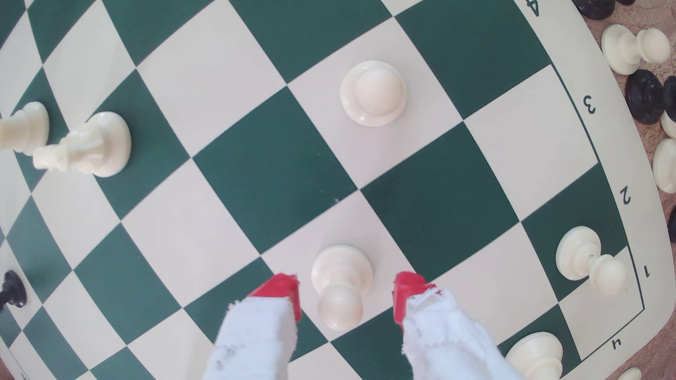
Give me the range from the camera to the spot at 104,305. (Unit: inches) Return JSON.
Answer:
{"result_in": 5.4}
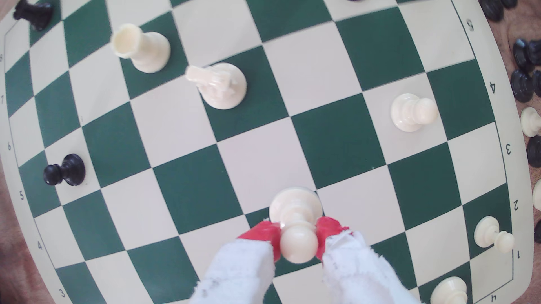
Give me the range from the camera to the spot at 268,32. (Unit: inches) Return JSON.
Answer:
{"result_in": 6.3}
